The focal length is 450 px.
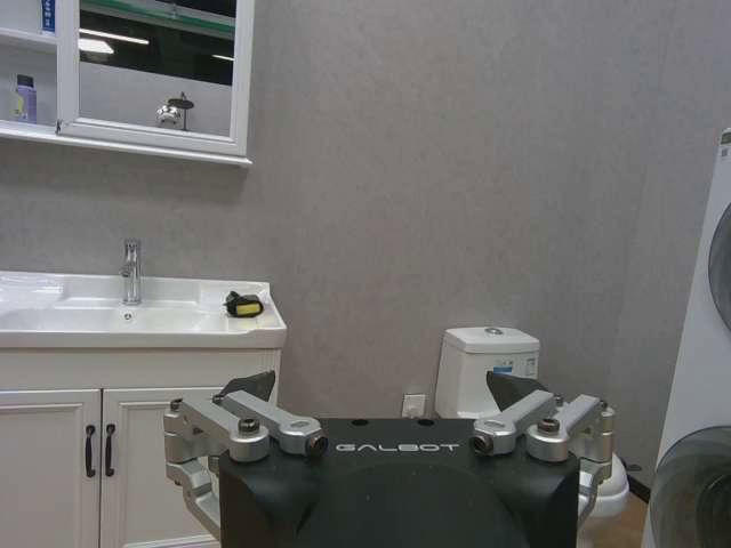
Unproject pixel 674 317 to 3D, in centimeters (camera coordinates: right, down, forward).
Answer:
(122.0, 15.6, 171.3)

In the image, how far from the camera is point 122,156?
4.254ft

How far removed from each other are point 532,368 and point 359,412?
26.35 inches

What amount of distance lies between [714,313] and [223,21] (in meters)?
1.337

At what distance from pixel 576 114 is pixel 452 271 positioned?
780 mm

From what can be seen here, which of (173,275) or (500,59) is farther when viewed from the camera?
(500,59)

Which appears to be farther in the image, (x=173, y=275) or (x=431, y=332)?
(x=431, y=332)

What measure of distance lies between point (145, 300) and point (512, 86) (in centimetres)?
145.5

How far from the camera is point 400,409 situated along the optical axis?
1723mm

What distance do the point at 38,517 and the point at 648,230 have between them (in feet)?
7.203

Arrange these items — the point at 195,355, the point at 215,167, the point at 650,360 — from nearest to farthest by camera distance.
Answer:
the point at 195,355, the point at 215,167, the point at 650,360

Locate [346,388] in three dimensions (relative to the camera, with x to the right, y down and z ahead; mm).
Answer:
(-48, 410, 1644)

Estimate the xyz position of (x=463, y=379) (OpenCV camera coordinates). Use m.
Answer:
(0.364, 0.359, 1.569)

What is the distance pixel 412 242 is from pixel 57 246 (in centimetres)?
112.0

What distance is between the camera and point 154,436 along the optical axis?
1.002 m

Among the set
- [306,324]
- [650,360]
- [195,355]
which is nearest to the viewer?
[195,355]

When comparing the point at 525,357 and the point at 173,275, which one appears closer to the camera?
the point at 173,275

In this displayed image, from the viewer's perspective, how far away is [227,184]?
139.7 cm

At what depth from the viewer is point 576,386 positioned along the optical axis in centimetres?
192.0

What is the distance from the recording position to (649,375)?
5.896ft

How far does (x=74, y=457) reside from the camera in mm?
966

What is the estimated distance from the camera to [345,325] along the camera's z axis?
159.9 centimetres

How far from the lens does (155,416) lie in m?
0.981
